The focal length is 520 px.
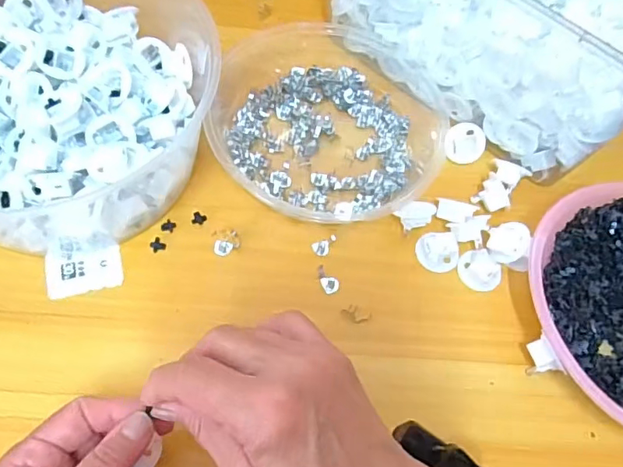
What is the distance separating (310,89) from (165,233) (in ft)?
0.591

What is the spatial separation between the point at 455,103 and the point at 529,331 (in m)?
0.199

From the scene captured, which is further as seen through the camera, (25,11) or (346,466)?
(25,11)

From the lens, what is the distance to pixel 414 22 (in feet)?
1.407

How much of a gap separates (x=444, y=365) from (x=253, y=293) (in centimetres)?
14.2

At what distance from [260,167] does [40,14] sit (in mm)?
199

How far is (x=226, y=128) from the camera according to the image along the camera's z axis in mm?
423

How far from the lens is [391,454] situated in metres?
0.230

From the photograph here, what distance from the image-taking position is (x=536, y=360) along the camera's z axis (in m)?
0.357

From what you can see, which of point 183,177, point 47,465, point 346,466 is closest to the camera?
point 346,466

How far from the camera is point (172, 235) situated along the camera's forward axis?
1.263 ft

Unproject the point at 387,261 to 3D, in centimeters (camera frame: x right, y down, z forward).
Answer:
(5.7, 2.1, 39.4)

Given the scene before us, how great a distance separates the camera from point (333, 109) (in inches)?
17.89

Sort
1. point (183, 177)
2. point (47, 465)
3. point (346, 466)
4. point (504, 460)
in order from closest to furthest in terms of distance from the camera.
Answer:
point (346, 466)
point (47, 465)
point (504, 460)
point (183, 177)

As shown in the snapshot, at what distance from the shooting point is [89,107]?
1.205 feet

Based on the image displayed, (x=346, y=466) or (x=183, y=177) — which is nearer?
(x=346, y=466)

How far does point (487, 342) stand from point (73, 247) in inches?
11.87

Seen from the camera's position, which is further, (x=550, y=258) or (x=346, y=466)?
(x=550, y=258)

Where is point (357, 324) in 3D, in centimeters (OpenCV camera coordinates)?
(3.2, 6.3, 36.6)

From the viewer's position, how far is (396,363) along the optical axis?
0.358 m

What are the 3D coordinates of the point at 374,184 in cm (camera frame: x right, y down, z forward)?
(5.0, -4.0, 42.0)

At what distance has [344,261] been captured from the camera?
1.281ft

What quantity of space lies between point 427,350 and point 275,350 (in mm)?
169
